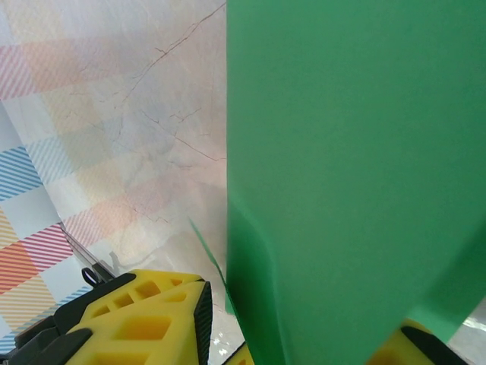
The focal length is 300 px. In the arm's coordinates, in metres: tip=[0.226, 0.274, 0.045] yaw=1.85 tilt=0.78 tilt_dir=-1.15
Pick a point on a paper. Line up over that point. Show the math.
Paper: pixel (357, 167)
Going straight down, the gripper lands at: (299, 247)
Offset right in the picture ~ 0.013 m
Offset up in the picture ~ 0.038 m
Picture right, in the arm's axes = (cos(yaw), sin(yaw)) = (cos(1.85), sin(1.85)) = (-0.276, 0.961)
Picture up, in the arm's axes = (-sin(yaw), cos(yaw)) = (-0.961, -0.276)
Move = offset right * picture right + offset up * picture up = 0.013 * (-0.276, 0.961) + 0.038 * (-0.961, -0.276) = (-0.040, 0.002) m
New position = tip + move = (0.226, 0.274) + (-0.040, 0.002) = (0.186, 0.276) m
Distance to move = sqrt((-0.040)**2 + 0.002**2) = 0.040 m
Lined up before the move (within 0.02 m)? 0.040 >= 0.02, so no
